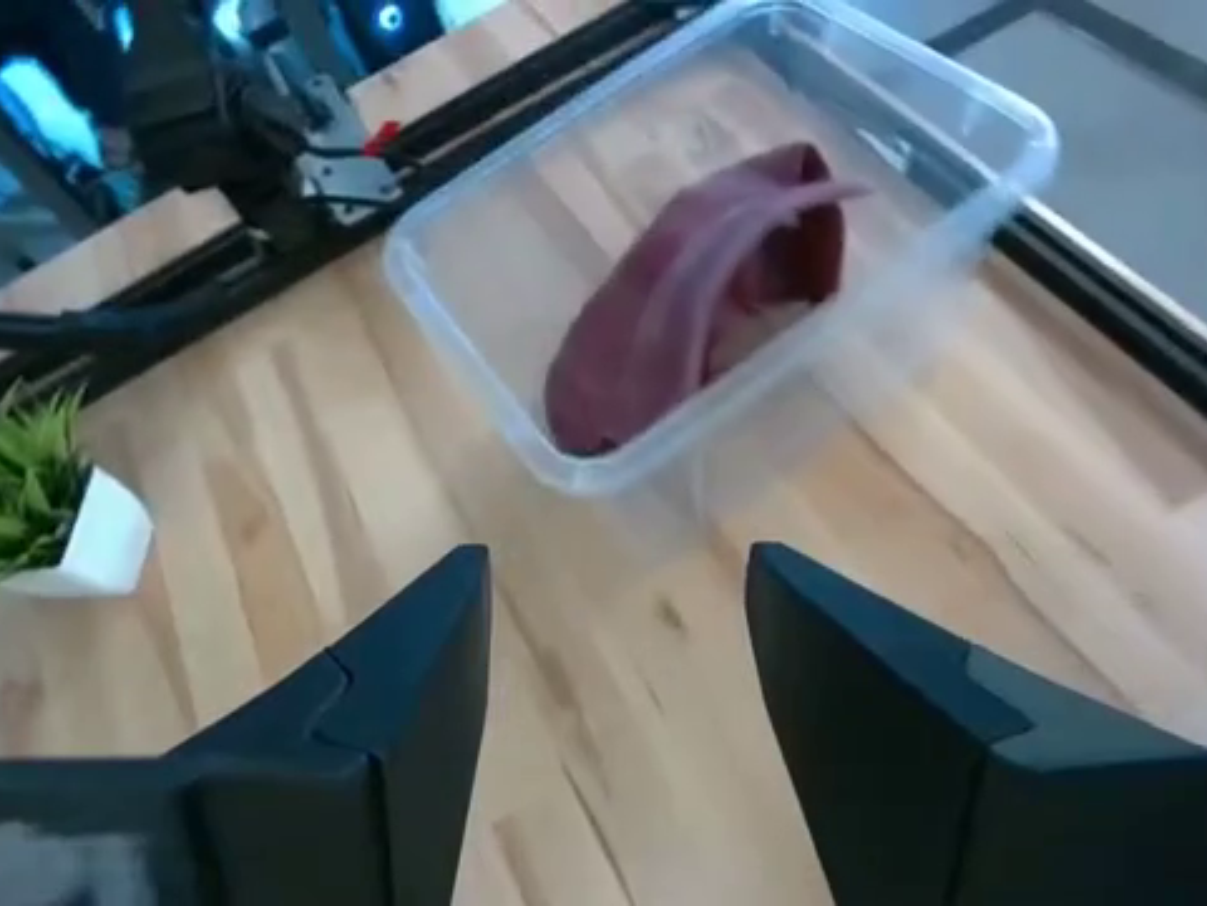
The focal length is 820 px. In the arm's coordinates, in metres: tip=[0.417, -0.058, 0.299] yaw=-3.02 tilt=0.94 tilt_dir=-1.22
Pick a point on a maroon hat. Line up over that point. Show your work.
Maroon hat: pixel (700, 273)
Spot straight below the gripper: (791, 845)
Error right in the image ≈ -0.003 m
Error up in the image ≈ 0.247 m
Image right, in the arm's axes = (cos(yaw), sin(yaw)) = (cos(-3.02), sin(-3.02)) = (-0.993, -0.121)
Image up, in the arm's axes = (-sin(yaw), cos(yaw)) = (0.121, -0.993)
Move = error right · image right + error up · image up = -0.003 · (-0.993, -0.121) + 0.247 · (0.121, -0.993) = (0.033, -0.245) m
Goal = tip + move = (0.417, -0.058) + (0.033, -0.245) = (0.450, -0.303) m
Distance to move = √(0.033² + (-0.245)²) = 0.247 m
Already lined up (within 0.02 m)? 0.247 ≥ 0.02, so no
